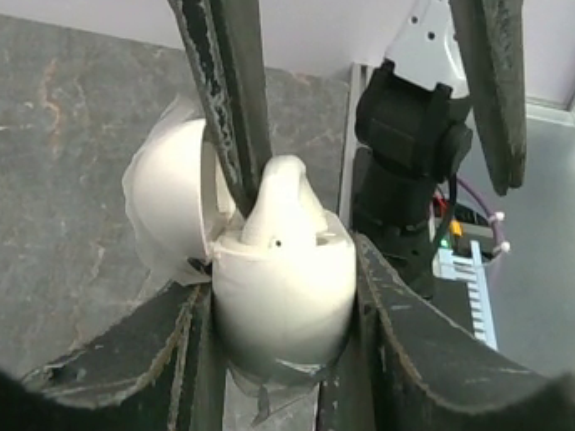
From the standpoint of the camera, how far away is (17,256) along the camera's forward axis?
19.45 inches

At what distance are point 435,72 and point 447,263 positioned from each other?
0.172 metres

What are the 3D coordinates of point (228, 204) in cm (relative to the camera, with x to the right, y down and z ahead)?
(-1.0, -0.2, 11.4)

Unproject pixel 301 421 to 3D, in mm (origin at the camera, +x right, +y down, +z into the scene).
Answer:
(9, 130, 425)

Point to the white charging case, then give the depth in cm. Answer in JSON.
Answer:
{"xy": [283, 288], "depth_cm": 9.9}

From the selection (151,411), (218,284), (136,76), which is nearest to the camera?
(151,411)

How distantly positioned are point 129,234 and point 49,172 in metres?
0.106

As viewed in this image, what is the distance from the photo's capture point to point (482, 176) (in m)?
0.676

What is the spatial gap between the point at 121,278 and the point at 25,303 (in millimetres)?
68

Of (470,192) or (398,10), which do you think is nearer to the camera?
(470,192)

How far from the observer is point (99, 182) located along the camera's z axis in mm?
573

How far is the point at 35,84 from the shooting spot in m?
0.682

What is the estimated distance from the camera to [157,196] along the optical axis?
105 millimetres

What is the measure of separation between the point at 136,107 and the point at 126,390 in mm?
633

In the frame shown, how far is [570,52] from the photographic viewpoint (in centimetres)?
78.3

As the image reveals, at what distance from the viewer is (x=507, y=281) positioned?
0.556 metres

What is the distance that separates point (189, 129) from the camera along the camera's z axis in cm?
11.1

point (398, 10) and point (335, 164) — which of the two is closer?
point (335, 164)

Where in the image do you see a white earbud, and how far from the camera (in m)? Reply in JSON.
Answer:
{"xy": [283, 202], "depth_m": 0.108}
